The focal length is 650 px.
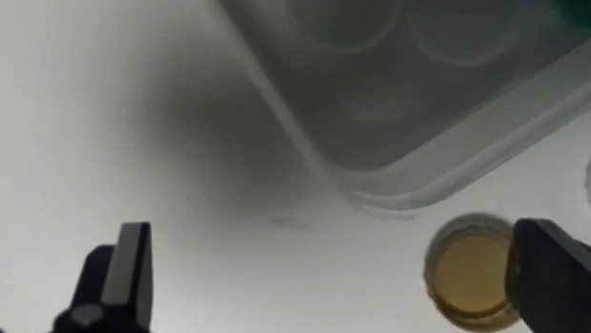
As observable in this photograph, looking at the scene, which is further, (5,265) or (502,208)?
(502,208)

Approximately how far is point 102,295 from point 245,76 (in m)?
0.140

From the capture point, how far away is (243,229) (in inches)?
9.84

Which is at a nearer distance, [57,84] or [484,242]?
[57,84]

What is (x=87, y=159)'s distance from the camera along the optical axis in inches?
9.44

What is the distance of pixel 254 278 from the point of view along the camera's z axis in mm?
253

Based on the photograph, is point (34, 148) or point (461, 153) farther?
point (461, 153)

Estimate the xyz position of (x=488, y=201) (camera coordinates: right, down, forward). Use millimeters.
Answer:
(72, 13, 262)

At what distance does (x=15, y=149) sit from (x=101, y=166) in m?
0.033

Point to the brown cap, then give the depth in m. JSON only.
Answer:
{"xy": [467, 275], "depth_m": 0.261}

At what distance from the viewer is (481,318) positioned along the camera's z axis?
10.39 inches

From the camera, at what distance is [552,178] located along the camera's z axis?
0.867 feet

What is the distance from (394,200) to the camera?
256 mm

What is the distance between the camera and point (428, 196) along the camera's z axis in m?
0.258

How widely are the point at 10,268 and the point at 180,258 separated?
0.066 metres

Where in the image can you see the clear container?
[481,145]

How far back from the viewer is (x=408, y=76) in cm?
25.2

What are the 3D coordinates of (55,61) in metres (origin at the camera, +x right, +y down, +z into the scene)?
(-0.089, -0.039, 0.235)

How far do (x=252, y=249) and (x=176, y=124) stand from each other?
56 millimetres
